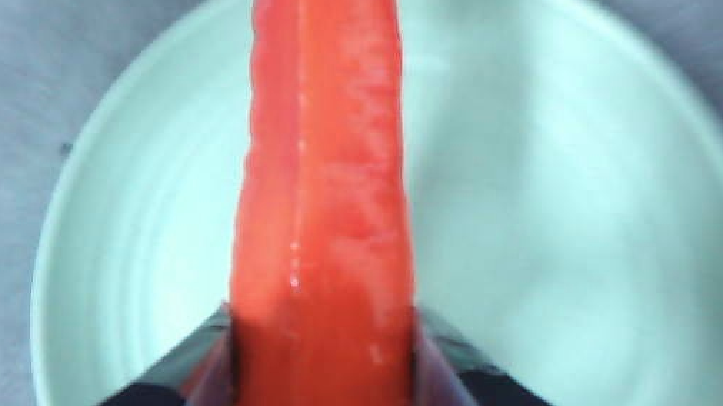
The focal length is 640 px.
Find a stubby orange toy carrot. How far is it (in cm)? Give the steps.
Pixel: (320, 280)
Edges: (245, 179), (400, 179)
Apparent size = 400 - 245 = 155 px
Actual size ≈ 2.9 cm
Depth = focal length * actual size / apparent size = 640 * 2.9 / 155 = 12.0 cm
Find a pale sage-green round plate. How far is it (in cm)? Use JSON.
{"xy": [587, 222], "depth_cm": 18.0}
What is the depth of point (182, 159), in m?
0.22
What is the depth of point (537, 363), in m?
0.18
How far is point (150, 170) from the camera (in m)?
0.22
